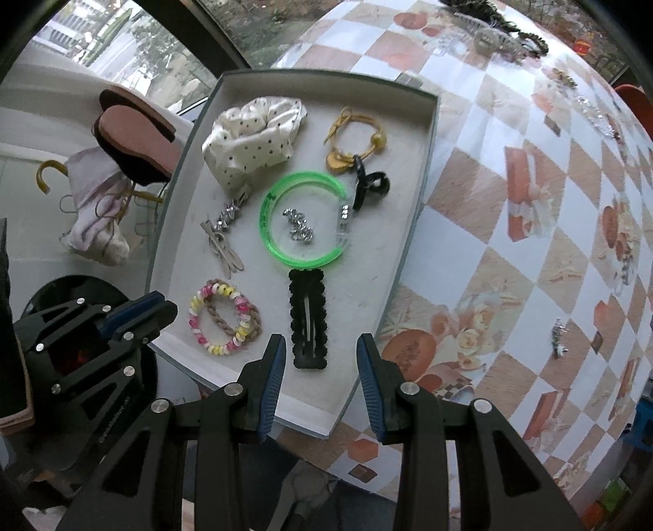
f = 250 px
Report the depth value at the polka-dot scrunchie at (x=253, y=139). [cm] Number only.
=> 15.9
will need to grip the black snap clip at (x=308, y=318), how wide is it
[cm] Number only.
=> 2.8
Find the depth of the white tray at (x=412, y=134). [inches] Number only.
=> 7.1
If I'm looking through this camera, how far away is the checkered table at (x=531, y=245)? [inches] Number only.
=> 6.4
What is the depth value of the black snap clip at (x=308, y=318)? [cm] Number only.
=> 19.8
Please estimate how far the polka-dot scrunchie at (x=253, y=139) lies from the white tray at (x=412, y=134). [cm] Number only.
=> 13.2
